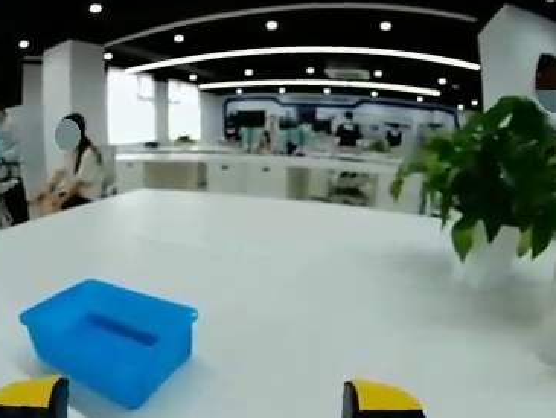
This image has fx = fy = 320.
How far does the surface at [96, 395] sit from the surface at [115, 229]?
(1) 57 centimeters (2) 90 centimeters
1
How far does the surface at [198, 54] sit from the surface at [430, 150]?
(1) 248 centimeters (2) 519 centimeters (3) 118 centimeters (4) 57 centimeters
2
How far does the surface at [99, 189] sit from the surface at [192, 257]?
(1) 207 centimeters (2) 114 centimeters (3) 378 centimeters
1
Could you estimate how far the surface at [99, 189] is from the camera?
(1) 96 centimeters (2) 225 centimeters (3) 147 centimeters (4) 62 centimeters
2
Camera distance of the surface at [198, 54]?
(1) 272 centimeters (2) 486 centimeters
2
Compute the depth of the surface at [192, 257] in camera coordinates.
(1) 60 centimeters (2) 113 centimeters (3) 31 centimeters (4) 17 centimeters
1
